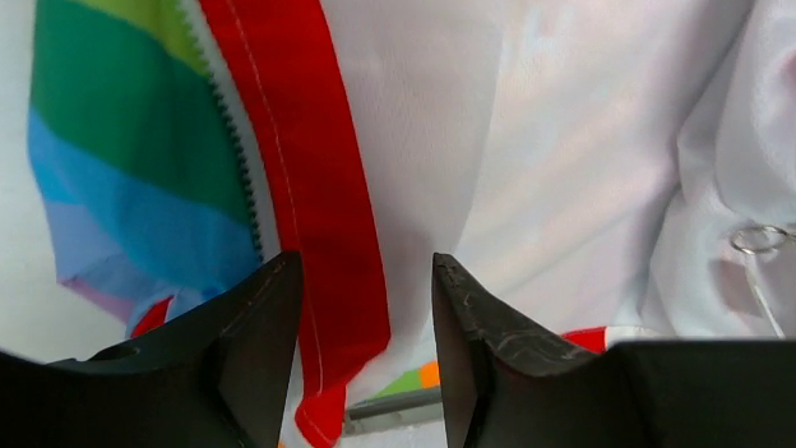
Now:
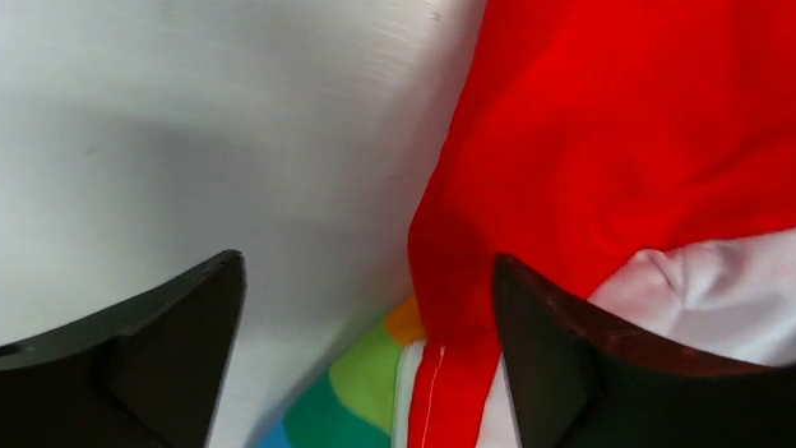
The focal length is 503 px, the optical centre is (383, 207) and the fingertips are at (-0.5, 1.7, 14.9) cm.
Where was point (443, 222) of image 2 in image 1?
out of view
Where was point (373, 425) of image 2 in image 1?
[135, 28]
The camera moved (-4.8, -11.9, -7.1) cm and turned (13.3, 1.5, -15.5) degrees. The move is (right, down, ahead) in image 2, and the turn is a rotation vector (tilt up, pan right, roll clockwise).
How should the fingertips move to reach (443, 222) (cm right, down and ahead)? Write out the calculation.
Match in image 1: out of view, so can't triangulate
Estimated depth ≈ 17.2 cm
Right of the camera = (x - centre x) · depth / focal length = (443 - 383) · 17.2 / 503 = 2.1 cm
Down from the camera = (y - centre y) · depth / focal length = (222 - 207) · 17.2 / 503 = 0.5 cm
Offset = (right, down, depth) - fingertips = (2.1, 0.5, 17.2) - (-0.5, 1.7, 14.9) = (2.6, -1.2, 2.3) cm
Between the fingers? no
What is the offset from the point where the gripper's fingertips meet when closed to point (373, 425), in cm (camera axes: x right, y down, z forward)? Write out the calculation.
Match in image 1: (135, 28)
Lens distortion: small
Corrected for the turn = (135, 28) rotated by (-13.3, -1.5, 15.5) degrees = (174, 92)
Parallax in y = 92 - 425 = -333 px
Pixels from centre = 92 - 207 = -115 px
Depth = (focal length · move down - pixels from centre · move ahead) / parallax = (503 · (-11.9) - (-115) · (-7.1)) / (-333) = (-5985.7 - 816.5) / (-333) = -6802.2 / (-333) = 20.4 cm
Right of the camera = (x - centre x) · depth / focal length = (373 - 383) · 20.4 / 503 = -0.4 cm
Down from the camera = (y - centre y) · depth / focal length = (425 - 207) · 20.4 / 503 = 8.8 cm
Offset = (right, down, depth) - fingertips = (-0.4, 8.8, 20.4) - (-0.5, 1.7, 14.9) = (0.1, 7.1, 5.5) cm
Between the fingers? no
